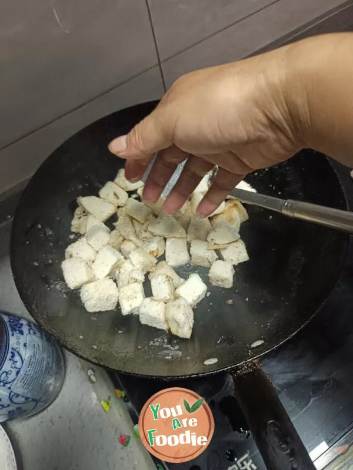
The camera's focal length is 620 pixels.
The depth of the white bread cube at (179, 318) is 53 cm.
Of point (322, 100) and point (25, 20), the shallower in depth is point (322, 100).
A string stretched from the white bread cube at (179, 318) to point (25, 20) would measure 27 cm.
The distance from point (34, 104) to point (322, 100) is 27 cm.
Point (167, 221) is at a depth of 59 cm.
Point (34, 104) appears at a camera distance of 55 cm.
